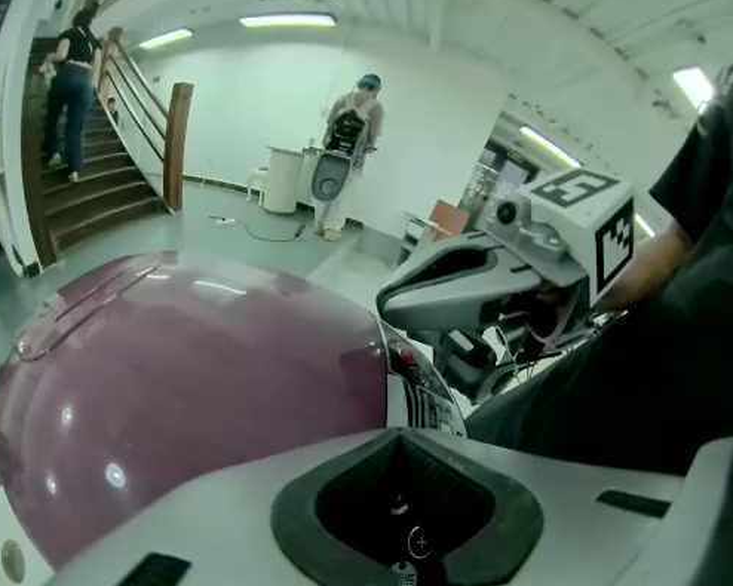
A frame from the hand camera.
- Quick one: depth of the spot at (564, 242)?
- Estimated at 11.6 cm.
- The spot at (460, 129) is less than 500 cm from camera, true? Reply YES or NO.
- YES
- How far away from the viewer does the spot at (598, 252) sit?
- 9.6 cm or so.
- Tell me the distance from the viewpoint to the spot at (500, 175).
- Maybe 440.4 cm.
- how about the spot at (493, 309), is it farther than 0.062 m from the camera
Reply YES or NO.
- YES
